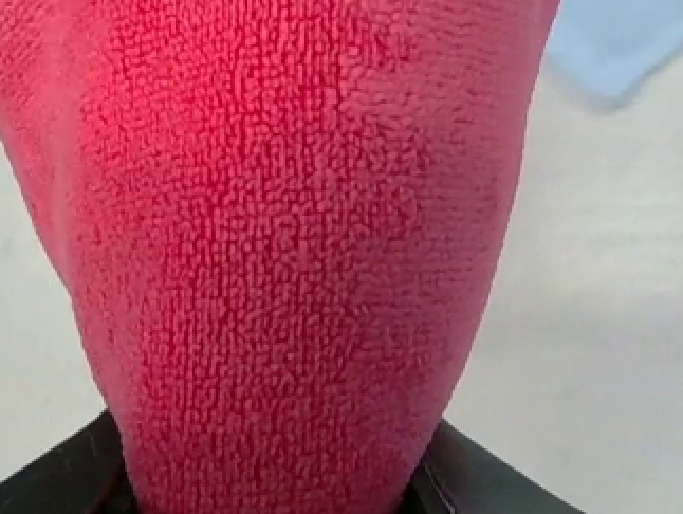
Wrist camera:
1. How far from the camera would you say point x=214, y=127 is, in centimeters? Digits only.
7.6
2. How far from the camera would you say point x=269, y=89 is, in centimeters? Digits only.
7.6
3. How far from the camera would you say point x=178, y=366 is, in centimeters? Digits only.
7.9
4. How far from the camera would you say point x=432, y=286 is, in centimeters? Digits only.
8.4
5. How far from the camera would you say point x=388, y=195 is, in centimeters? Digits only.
7.9
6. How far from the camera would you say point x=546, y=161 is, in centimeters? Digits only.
30.2
